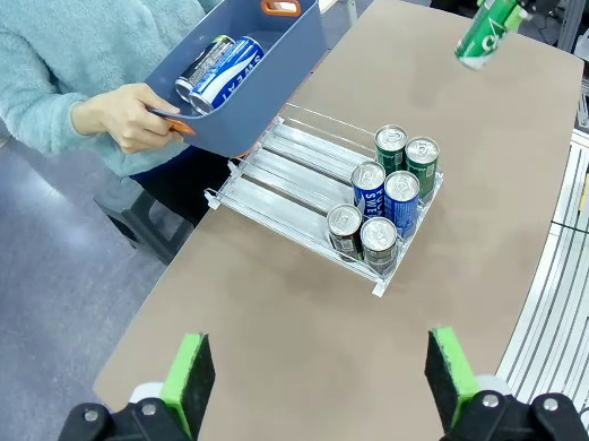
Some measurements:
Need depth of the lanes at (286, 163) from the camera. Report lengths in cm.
About 79.9 centimeters from the camera.
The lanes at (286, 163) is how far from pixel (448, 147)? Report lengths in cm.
It's about 32.1 centimeters.
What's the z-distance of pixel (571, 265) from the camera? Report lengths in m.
0.713 meters from the camera.
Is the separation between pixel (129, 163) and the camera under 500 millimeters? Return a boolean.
false
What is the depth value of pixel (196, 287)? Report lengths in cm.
The camera is 72.1 centimeters from pixel (196, 287).
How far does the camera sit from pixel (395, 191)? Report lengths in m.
It's roughly 0.567 meters from the lens.
